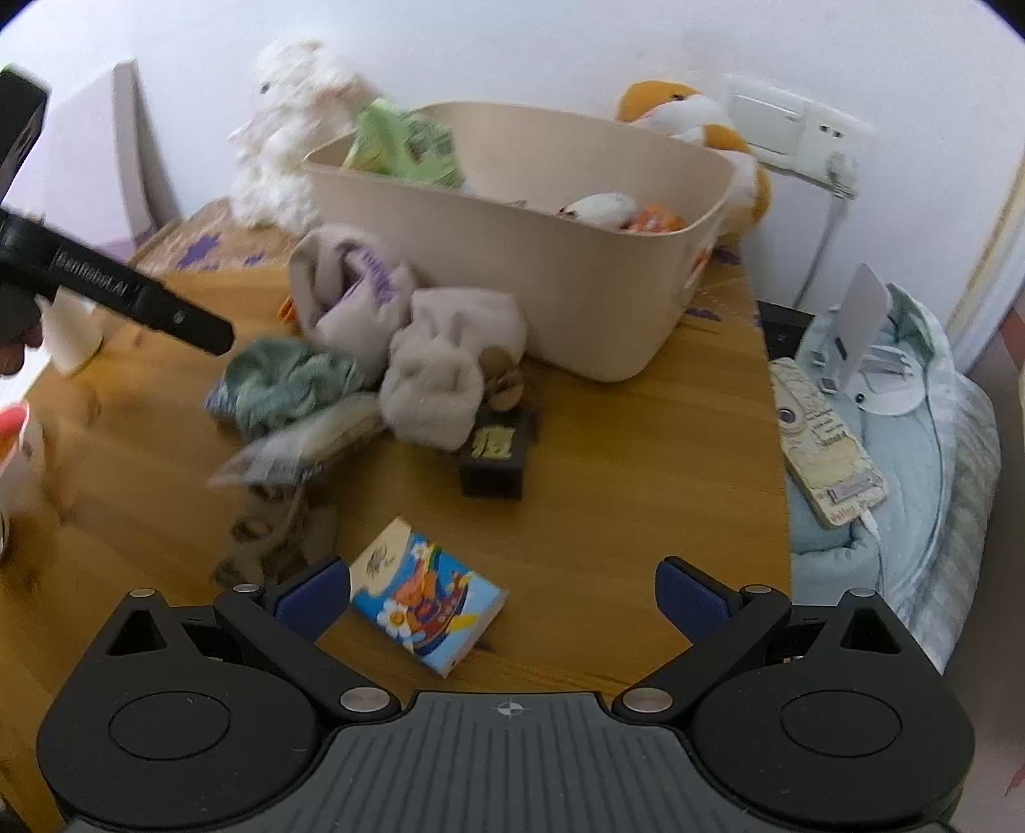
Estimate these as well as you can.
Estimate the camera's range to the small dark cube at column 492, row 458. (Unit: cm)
About 22.5 centimeters.
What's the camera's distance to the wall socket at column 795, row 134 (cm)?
About 32.4 centimeters.
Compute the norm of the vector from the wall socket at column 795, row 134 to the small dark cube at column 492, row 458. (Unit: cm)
About 43.1 centimeters.
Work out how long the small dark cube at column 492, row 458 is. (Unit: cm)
About 4.3 centimeters.
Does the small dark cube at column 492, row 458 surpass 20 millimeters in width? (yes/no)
Yes.
